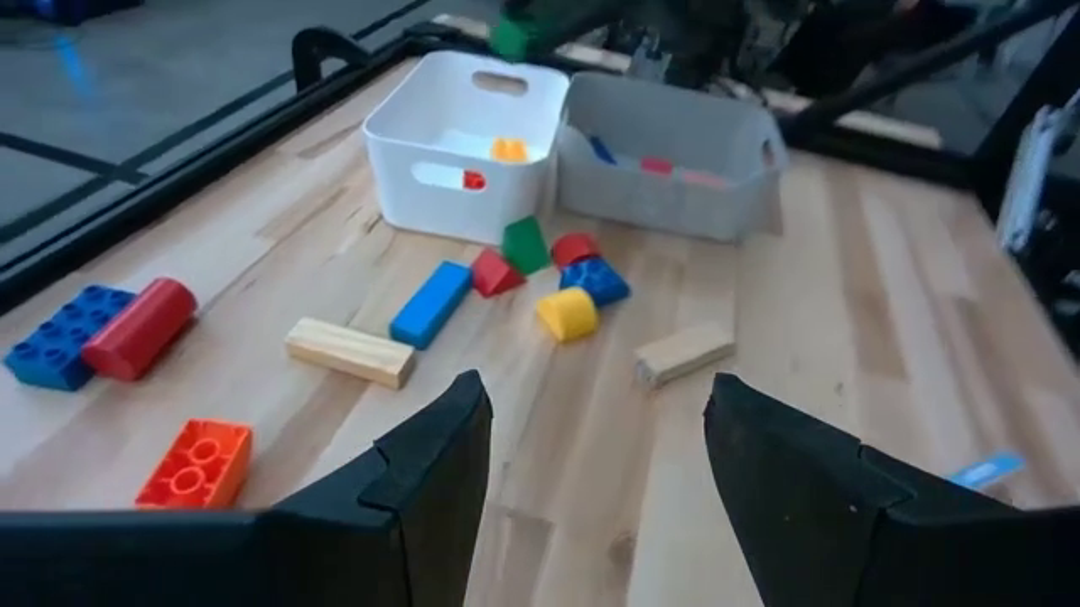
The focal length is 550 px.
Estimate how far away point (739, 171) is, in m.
0.559
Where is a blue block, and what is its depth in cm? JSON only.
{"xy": [46, 365], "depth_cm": 29.3}
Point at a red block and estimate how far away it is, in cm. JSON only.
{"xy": [122, 351], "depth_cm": 30.0}
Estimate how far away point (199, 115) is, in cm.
236.7
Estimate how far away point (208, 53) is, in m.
2.860
